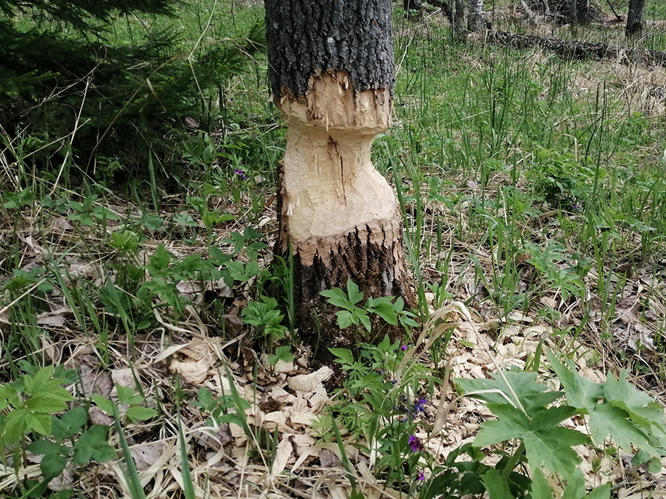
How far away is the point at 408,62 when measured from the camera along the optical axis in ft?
18.6

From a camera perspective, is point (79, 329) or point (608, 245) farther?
point (608, 245)

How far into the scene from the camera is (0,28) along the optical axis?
238 cm

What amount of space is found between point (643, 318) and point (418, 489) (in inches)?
52.2

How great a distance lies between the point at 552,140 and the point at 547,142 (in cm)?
17

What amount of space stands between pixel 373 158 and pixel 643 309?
158cm

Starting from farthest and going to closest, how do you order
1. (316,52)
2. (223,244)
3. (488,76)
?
(488,76)
(223,244)
(316,52)

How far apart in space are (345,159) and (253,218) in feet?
2.74

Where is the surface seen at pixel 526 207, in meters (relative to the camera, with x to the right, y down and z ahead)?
(0.96, -0.21, 2.54)

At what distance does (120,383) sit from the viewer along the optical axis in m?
1.65

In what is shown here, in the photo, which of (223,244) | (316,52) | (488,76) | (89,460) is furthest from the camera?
(488,76)

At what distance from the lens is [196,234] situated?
2470mm

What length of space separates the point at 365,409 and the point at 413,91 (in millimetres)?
3575

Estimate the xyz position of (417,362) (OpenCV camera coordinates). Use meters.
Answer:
(0.30, 0.40, 1.80)

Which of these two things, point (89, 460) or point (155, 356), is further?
point (155, 356)

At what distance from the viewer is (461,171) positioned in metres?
3.20

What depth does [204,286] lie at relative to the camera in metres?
1.91

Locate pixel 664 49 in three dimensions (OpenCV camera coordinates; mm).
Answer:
(4974, -3012, 7650)

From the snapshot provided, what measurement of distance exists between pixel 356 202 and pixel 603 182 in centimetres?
194

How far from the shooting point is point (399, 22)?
28.3ft

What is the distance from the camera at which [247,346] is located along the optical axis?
72.3 inches

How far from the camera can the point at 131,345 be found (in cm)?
173

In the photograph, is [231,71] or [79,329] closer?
[79,329]
